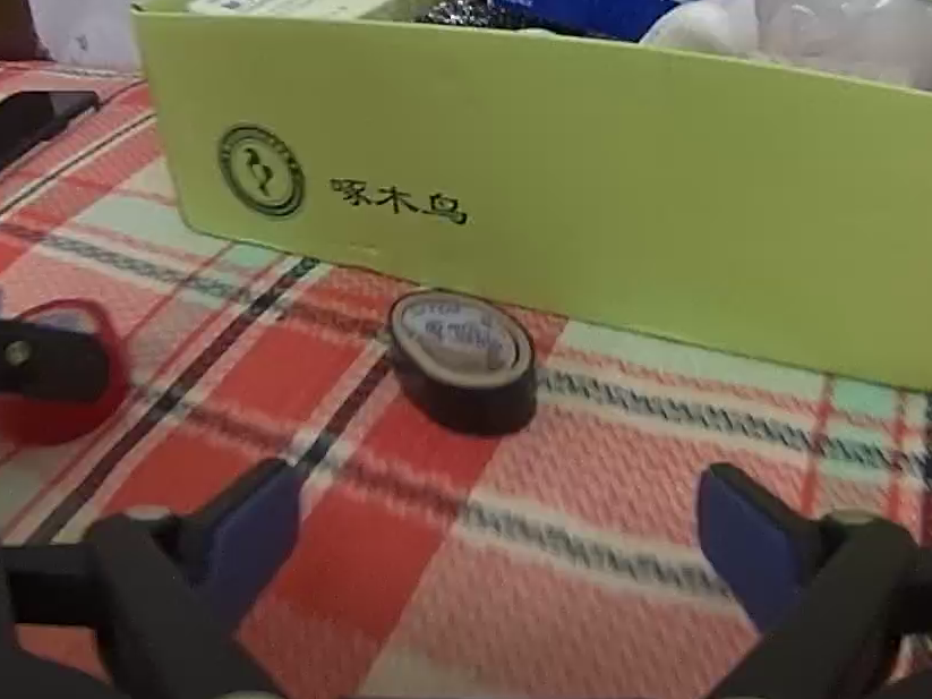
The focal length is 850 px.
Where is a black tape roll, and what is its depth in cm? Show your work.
Pixel: (462, 361)
Opposite edges: (393, 363), (537, 363)
Apparent size = 537 - 393 = 144 px
Real size ≈ 3.8 cm
Distance = focal length * real size / apparent size = 850 * 3.8 / 144 = 22.4 cm
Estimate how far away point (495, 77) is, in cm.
21.4
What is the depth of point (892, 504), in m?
0.188
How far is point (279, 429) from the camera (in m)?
0.218
